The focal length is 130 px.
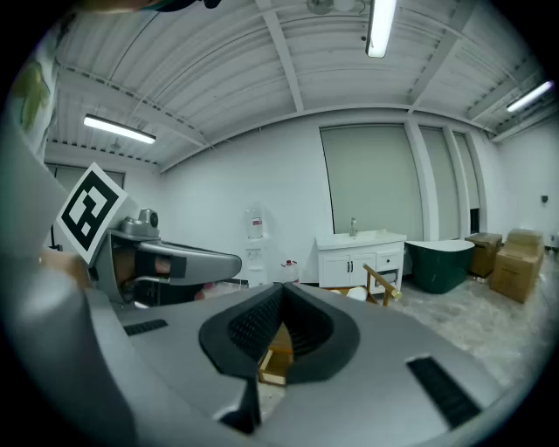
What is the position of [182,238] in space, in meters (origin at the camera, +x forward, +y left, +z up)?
(2.591, 2.373, -0.424)

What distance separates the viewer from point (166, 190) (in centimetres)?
276.8

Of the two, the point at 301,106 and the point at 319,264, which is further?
the point at 301,106

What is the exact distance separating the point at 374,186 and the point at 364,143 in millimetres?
713

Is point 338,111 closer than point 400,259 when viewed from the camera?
No

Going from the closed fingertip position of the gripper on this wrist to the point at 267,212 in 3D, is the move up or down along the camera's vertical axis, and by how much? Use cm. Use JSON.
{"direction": "up", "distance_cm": 17.8}

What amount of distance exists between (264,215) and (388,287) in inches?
71.82

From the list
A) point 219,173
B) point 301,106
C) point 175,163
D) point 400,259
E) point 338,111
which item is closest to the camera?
point 400,259

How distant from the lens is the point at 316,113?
1795 millimetres

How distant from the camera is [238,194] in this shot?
2165 millimetres

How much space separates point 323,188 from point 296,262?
1.150m

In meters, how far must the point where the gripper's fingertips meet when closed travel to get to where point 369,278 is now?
0.776

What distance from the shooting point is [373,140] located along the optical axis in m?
1.673

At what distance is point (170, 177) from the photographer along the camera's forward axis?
2716mm

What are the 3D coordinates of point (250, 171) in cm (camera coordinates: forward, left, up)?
(210.2, 57.3, 82.9)

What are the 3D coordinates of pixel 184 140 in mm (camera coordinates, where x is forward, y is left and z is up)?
(2073, 2047, 1641)

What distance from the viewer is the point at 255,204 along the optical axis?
80.30 inches

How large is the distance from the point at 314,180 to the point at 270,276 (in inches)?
62.45

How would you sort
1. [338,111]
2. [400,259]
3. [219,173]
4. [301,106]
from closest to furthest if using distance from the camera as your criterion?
[400,259]
[301,106]
[338,111]
[219,173]

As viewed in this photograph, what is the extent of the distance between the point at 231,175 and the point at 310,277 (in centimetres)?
216.6

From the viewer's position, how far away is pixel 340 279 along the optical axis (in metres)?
1.314

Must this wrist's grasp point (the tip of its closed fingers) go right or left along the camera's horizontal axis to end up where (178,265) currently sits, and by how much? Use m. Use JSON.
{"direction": "left", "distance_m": 0.095}

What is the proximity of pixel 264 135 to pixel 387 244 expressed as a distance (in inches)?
94.56

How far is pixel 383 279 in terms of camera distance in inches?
18.72

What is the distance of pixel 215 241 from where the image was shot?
2.313m

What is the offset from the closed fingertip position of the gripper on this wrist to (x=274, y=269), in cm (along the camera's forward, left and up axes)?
(190.2, 14.3, -72.4)

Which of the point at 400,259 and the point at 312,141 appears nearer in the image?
the point at 400,259
